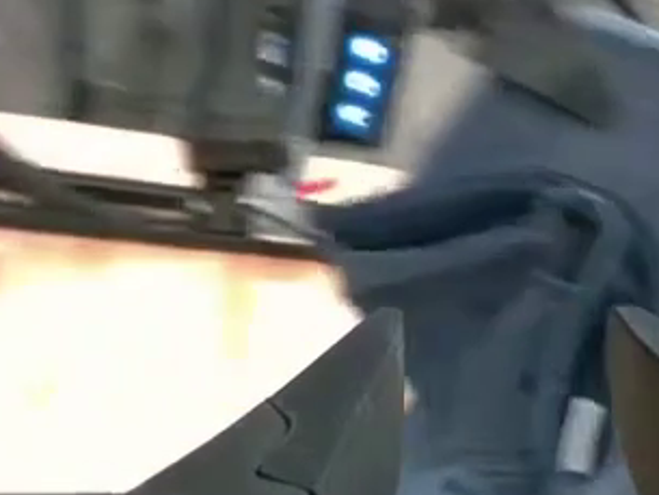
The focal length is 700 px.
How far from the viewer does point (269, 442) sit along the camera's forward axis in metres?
0.07

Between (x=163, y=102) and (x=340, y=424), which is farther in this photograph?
(x=163, y=102)

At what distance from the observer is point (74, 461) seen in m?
0.53

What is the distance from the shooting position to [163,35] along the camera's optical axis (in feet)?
8.91

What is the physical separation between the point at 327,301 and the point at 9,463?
28.0 centimetres

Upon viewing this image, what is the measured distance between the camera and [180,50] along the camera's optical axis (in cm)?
264.4

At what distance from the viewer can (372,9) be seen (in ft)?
7.17

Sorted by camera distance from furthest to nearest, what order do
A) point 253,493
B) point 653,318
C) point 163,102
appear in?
1. point 163,102
2. point 653,318
3. point 253,493

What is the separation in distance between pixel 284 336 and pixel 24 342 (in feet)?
0.65

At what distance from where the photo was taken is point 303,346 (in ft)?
2.07

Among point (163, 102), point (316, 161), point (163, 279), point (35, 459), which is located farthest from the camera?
point (163, 102)

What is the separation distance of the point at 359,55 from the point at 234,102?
1.71m

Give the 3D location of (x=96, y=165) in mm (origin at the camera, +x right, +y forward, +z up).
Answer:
(-232, 764, 85)

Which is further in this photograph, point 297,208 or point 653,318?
point 297,208

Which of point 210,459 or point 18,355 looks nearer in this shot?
point 210,459

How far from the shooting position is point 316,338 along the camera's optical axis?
642mm

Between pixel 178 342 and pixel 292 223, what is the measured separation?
166mm

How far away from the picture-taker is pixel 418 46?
318.5 centimetres

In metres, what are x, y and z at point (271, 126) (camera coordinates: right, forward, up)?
(-0.047, 0.622, 0.105)

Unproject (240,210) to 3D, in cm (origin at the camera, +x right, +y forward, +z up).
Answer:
(-8.2, 70.8, 3.7)

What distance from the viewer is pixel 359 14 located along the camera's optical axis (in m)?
2.15

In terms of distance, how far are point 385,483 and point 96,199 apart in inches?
26.17
